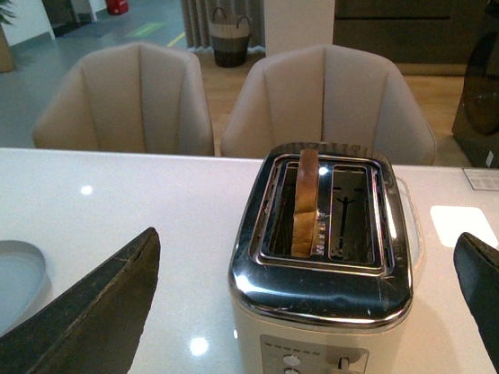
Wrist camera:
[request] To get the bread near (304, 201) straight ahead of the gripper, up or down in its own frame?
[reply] For pointing at the bread near (304, 201), the required vertical shift in the gripper's own frame is down.
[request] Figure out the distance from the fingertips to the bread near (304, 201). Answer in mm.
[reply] The gap between the jaw tips and the bread near (304, 201) is about 216 mm.
